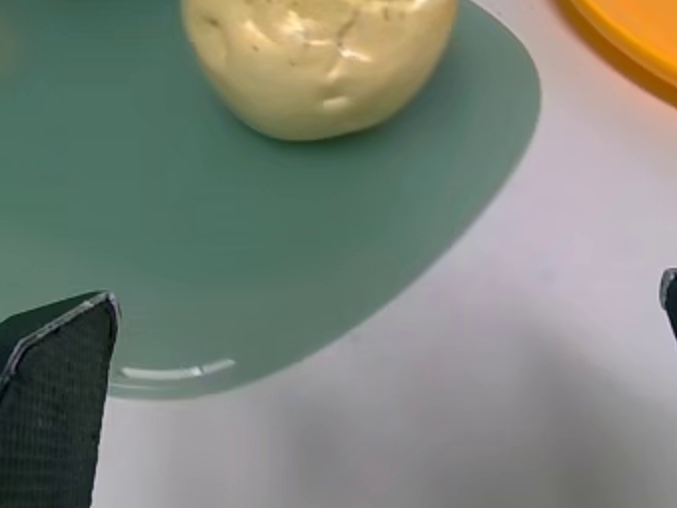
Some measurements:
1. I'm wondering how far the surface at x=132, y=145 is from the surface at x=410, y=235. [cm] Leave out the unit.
8.5
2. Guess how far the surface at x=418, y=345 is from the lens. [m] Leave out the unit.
0.196
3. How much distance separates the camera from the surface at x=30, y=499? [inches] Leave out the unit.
2.8
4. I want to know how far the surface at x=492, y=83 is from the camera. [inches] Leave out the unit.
10.4
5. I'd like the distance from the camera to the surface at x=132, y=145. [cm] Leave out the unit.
22.9
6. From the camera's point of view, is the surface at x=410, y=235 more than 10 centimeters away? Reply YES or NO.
YES.
